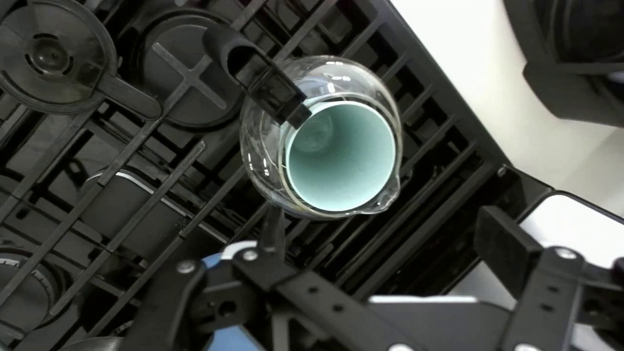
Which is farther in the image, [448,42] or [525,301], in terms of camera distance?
[448,42]

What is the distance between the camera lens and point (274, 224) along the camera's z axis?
140 millimetres

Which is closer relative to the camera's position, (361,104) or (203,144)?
(361,104)

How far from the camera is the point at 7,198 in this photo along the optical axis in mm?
385

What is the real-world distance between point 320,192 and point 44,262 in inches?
14.82

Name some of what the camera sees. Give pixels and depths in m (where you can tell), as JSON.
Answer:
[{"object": "cup", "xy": [341, 156], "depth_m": 0.320}, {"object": "bowl", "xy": [233, 339]}, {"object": "kettle", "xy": [258, 142], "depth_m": 0.311}]

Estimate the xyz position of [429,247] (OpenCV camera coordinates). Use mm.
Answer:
(165, 101, 512)

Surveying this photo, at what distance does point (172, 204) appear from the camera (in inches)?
17.08

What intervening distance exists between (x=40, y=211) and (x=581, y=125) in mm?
712

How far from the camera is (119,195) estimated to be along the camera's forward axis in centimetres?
41.2

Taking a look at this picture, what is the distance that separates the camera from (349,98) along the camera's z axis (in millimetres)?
259

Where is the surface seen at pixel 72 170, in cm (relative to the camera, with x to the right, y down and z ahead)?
(-26.3, -0.7, 38.9)

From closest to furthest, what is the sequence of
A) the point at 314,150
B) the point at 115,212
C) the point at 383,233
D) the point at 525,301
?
the point at 525,301
the point at 314,150
the point at 115,212
the point at 383,233

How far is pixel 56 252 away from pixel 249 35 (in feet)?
1.05

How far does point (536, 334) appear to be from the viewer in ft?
0.24

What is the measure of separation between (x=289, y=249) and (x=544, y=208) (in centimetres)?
31.2

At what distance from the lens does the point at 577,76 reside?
1.357ft

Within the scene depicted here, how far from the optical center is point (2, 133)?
35.4 centimetres
